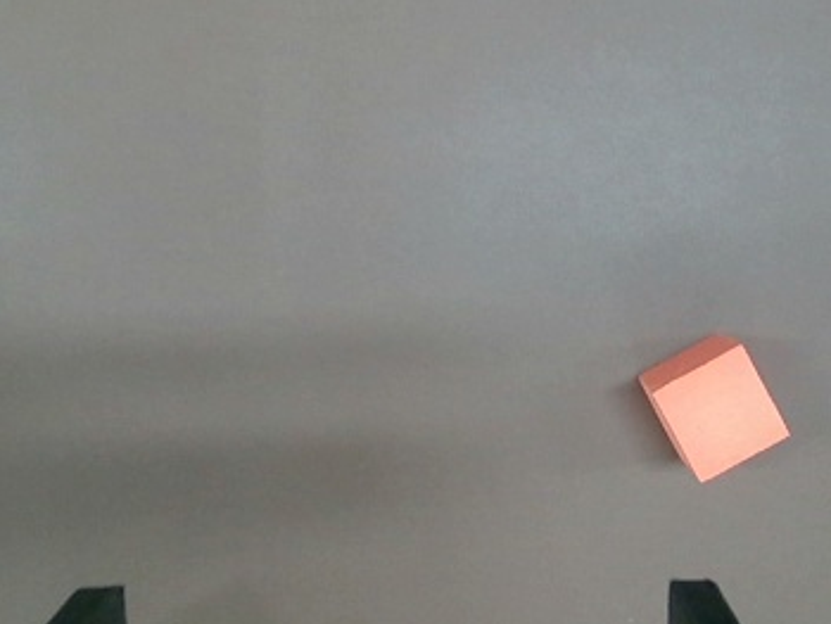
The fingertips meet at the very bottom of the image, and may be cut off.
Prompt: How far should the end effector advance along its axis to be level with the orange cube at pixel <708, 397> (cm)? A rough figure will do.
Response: 37

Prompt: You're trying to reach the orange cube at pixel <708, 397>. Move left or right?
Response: right

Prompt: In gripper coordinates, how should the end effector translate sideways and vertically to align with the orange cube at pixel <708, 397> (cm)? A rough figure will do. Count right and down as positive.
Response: (16, 6)

